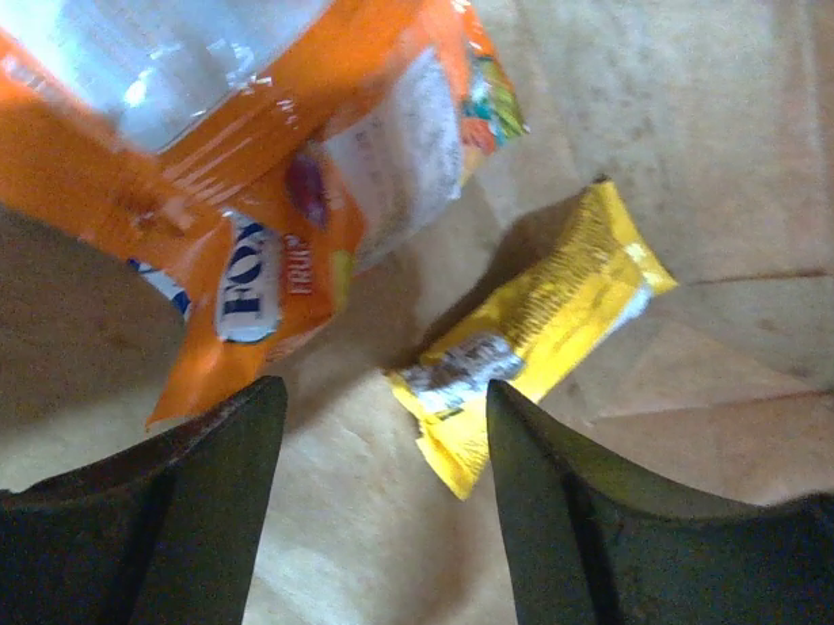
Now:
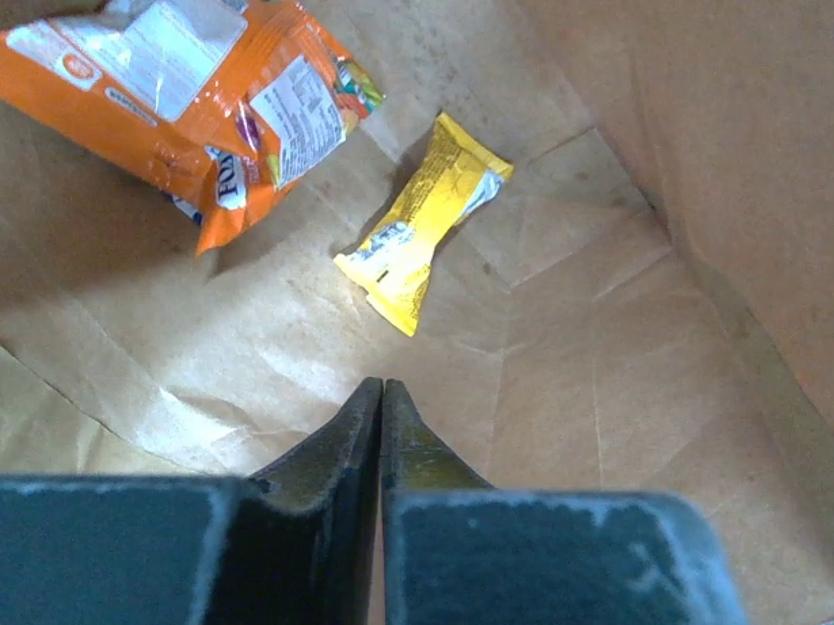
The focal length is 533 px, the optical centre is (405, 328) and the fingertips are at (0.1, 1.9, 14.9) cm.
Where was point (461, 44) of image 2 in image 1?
[681, 88]
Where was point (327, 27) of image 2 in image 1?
out of view
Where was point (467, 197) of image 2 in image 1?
[607, 322]
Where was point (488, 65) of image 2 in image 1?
[707, 132]
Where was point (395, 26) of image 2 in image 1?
[585, 27]
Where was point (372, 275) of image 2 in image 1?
[435, 410]
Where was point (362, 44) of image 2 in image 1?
[518, 38]
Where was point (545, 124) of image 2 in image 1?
[750, 241]
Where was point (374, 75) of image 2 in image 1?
[521, 90]
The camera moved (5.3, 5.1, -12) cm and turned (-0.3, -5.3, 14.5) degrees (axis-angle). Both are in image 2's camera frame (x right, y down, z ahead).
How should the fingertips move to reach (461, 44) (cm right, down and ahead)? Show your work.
Same point in image 1: (681, 88)
Lens distortion: small
With the camera's turn undone = (681, 88) rotated by (0.3, 5.3, -14.5) degrees = (672, 2)
Parallax in x = 672 - 461 = 211 px
Pixels from centre = 672 - 405 = 267 px
Depth = (focal length * move right - pixels from centre * move ahead) / parallax = (533 * 5.3 - 267 * (-12)) / 211 = (2824.9 - (-3204)) / 211 = 6028.9 / 211 = 28.6 cm
Right of the camera ≈ 3.1 cm
Down from the camera ≈ -15.5 cm
From the fingertips = (right, down, depth) - fingertips = (3.1, -15.5, 28.6) - (0.1, 1.9, 14.9) = (3.0, -17.4, 13.7) cm
Would the fingertips close on that exact spot? no
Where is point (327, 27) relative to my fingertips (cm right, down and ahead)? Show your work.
Same point in image 1: out of view, so can't triangulate
Depth by eye ≈ 28.0 cm
Right of the camera ≈ -4.1 cm
Down from the camera ≈ -16.0 cm
From the fingertips = (right, down, depth) - fingertips = (-4.1, -16.0, 28.0) - (0.1, 1.9, 14.9) = (-4.2, -17.9, 13.1) cm
Would the fingertips close on that exact spot? no
